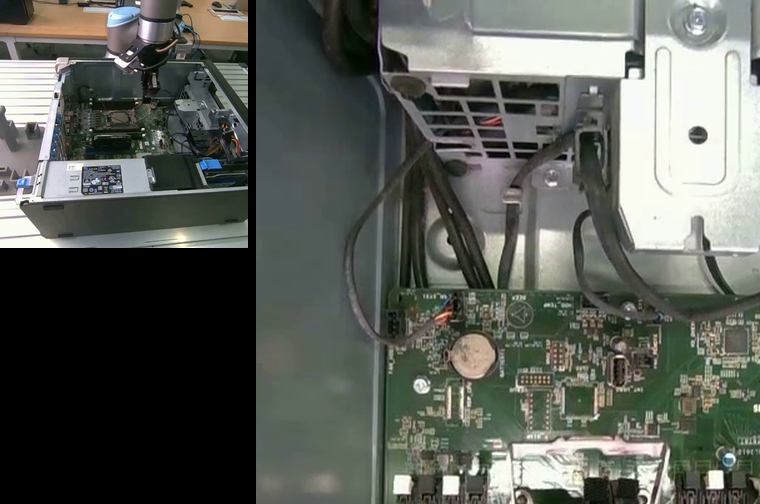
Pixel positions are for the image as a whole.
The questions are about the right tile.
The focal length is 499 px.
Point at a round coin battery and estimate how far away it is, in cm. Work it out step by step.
Location: (473, 354)
Endpoints: (456, 337), (492, 372)
Apparent span = sqrt((492 - 456)^2 + (372 - 337)^2) = 50 px
Actual span ≈ 2.2 cm
Distance = focal length * actual span / apparent span = 499 * 2.2 / 50 = 22.0 cm
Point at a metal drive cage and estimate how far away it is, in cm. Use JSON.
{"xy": [695, 139], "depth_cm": 15.4}
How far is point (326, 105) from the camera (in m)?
0.167
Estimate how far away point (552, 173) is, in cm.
24.1
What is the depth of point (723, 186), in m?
0.152
